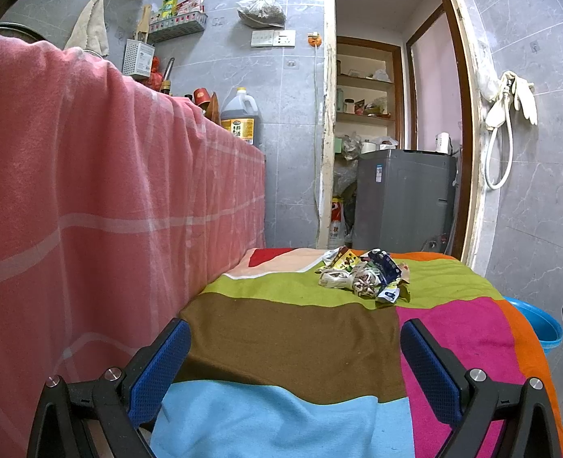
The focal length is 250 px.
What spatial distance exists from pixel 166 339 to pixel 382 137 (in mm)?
2376

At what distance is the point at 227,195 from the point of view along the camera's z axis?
0.411 meters

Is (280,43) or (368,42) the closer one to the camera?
(280,43)

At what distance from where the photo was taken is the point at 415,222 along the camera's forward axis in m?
1.250

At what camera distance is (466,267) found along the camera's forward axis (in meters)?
0.409

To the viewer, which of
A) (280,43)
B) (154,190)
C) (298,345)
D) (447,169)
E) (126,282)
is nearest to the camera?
(126,282)

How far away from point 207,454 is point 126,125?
226 mm

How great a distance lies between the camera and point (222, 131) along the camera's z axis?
14.08 inches

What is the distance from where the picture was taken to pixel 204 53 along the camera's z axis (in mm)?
800

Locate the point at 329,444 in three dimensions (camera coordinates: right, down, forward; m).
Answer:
(0.029, 0.137, 0.113)

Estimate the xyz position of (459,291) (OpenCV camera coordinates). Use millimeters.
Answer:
(279, 93, 309)

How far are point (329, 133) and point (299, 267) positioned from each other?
0.614m

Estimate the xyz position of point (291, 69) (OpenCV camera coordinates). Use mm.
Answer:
(31, -602, 801)

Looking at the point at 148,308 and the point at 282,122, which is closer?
the point at 148,308

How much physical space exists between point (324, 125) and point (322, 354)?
81.7 centimetres

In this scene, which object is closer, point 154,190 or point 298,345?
point 154,190

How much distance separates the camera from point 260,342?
0.221m

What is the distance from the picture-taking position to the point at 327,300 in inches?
12.10

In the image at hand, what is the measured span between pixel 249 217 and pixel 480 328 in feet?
1.715

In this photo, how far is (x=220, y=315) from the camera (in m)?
0.255

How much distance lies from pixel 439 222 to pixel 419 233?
0.158 metres

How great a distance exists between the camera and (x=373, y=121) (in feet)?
6.687

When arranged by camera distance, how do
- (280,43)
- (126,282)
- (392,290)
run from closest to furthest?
(126,282) < (392,290) < (280,43)
